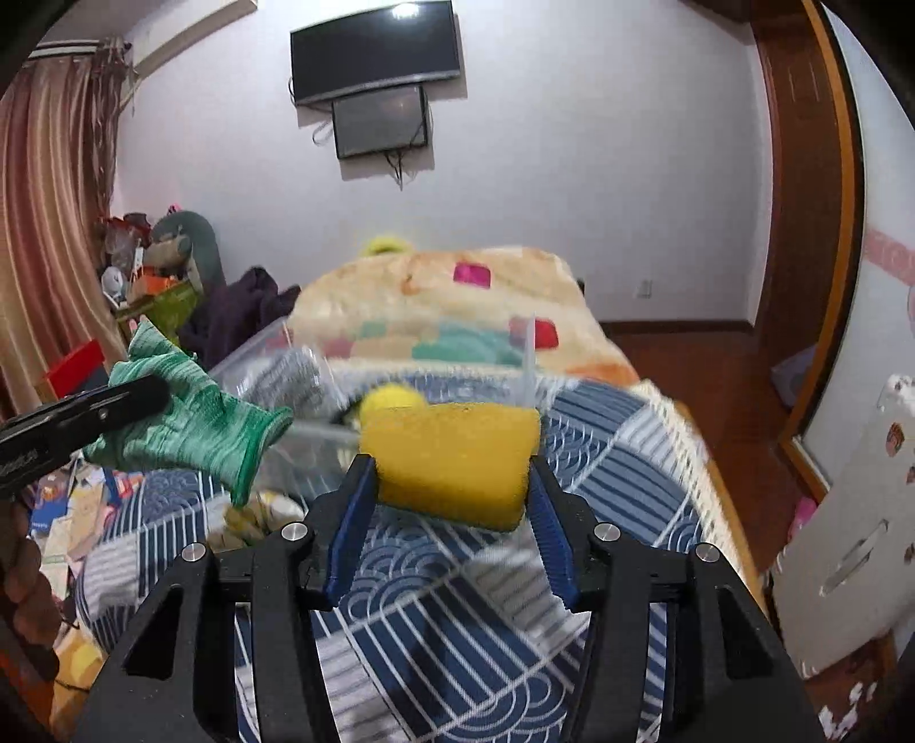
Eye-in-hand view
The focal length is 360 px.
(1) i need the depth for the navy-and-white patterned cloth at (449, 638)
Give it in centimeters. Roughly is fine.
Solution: 14 centimeters or so.
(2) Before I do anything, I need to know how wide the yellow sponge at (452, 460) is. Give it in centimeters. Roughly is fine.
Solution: Probably around 4 centimeters.
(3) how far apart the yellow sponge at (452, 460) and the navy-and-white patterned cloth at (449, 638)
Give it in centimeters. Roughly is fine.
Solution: About 11 centimeters.
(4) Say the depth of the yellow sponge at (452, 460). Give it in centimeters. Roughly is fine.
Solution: It's about 11 centimeters away.
